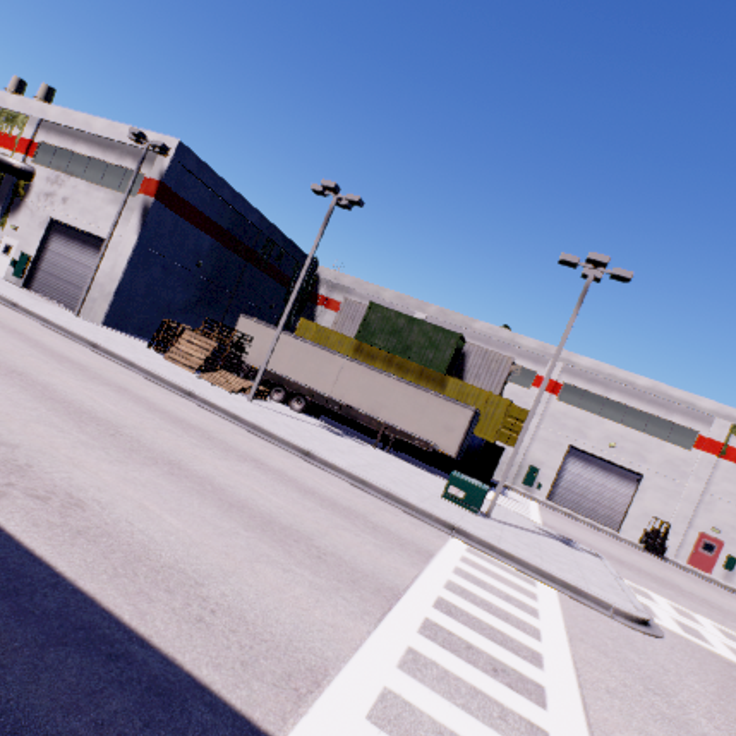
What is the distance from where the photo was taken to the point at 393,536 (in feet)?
42.9

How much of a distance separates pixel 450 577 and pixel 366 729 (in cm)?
677

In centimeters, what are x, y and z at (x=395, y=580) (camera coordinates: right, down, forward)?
(44, 380, 1000)

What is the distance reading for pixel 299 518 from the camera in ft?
36.1

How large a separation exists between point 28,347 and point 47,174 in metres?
21.3

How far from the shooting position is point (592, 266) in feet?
68.1

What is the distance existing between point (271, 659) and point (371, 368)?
25706mm

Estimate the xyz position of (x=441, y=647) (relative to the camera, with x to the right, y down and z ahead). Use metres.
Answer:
(1.00, 3.99, 8.07)

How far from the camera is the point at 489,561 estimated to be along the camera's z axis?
1495 centimetres

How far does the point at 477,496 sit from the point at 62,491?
15.5m

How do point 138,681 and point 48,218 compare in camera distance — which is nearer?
point 138,681

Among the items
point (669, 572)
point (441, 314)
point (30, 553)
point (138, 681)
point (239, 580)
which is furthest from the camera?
point (441, 314)

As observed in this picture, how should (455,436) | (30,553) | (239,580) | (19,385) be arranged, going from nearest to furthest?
(30,553)
(239,580)
(19,385)
(455,436)

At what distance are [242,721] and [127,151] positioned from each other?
32.0m

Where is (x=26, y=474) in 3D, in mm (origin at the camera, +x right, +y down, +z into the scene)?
(-4800, 1495, 7199)

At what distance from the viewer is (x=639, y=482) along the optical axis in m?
41.2

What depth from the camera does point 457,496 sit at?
2028cm

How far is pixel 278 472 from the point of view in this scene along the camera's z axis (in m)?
14.2

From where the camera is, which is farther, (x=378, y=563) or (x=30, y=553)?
(x=378, y=563)

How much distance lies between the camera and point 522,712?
7258 mm

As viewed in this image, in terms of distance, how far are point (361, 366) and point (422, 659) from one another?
24.3 m

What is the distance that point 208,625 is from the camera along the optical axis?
575 cm

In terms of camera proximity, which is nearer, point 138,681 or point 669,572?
point 138,681
